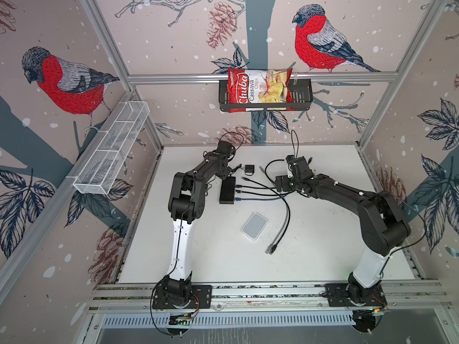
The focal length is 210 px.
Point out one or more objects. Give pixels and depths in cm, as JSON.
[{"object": "grey ethernet cable", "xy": [267, 247], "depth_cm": 85.6}]
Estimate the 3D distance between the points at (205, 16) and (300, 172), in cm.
69.3
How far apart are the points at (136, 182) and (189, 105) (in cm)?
49.4
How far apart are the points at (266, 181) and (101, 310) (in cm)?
80.3
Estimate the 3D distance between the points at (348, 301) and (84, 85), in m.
1.184
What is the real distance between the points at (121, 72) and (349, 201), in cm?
102.4
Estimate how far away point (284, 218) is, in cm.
94.1
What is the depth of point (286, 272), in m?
0.810
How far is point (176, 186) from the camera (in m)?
0.628
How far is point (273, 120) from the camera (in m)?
1.190
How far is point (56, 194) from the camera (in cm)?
60.3
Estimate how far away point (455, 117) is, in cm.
69.3
